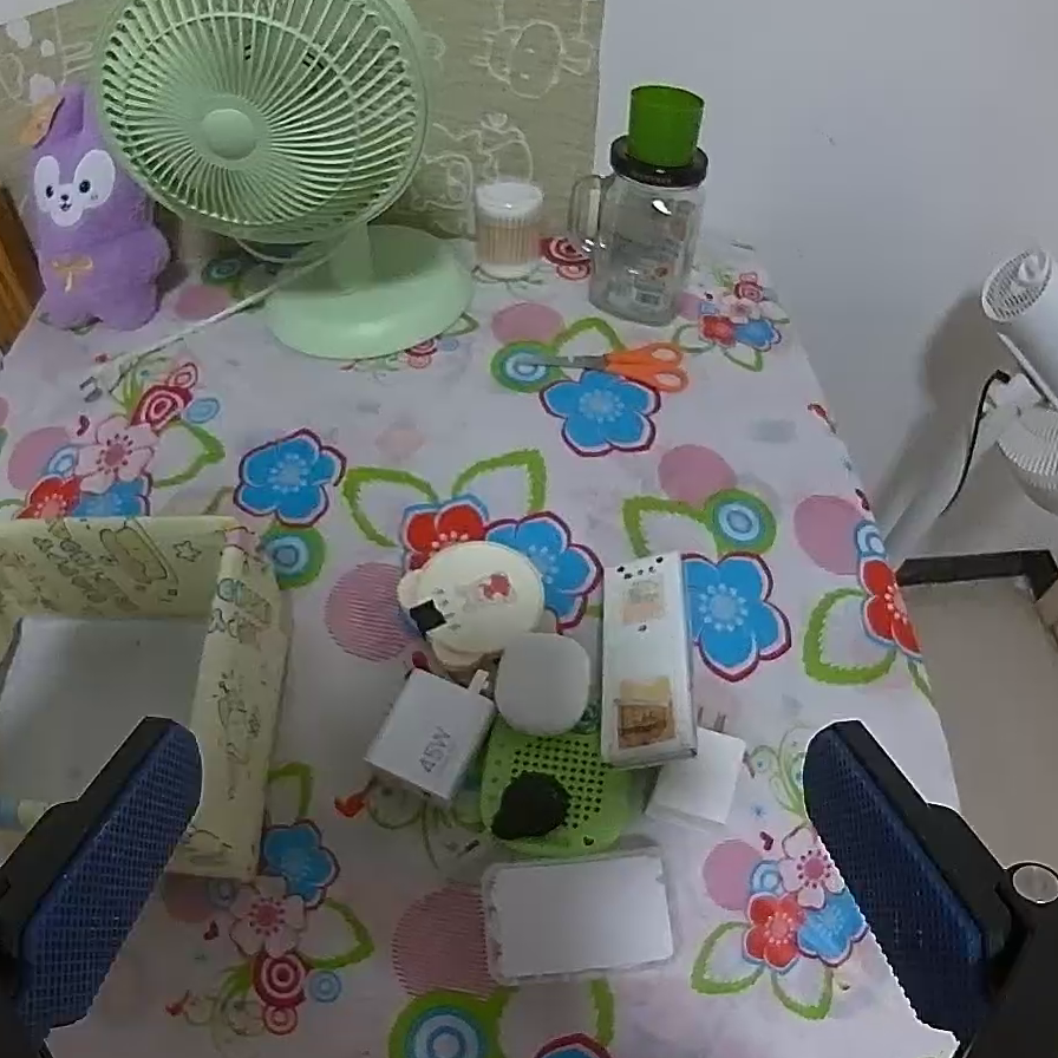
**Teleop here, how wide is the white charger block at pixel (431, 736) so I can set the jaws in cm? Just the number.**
4.7

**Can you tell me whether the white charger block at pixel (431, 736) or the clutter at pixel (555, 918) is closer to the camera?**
clutter

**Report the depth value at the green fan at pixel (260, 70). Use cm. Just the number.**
31.4

